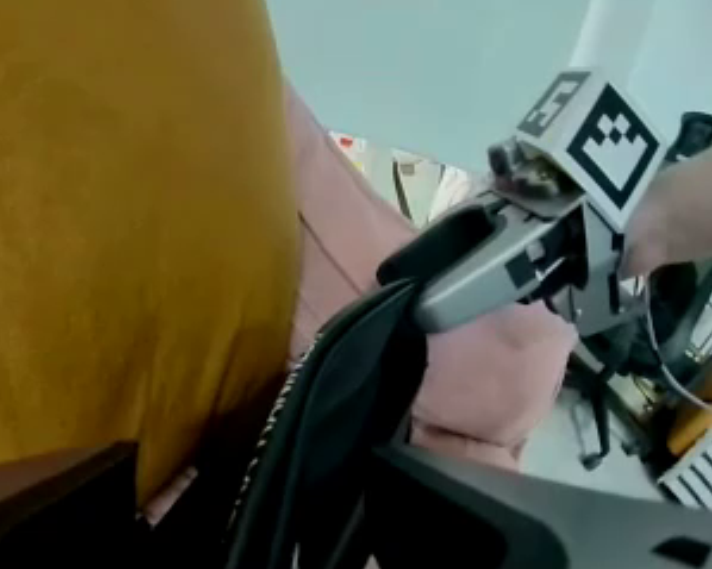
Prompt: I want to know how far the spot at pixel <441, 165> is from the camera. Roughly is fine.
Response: 1012 mm

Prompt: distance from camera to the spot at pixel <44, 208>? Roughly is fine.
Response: 99 mm

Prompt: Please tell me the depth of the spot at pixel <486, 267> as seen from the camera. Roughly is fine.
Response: 222 mm

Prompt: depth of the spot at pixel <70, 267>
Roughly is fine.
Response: 113 mm

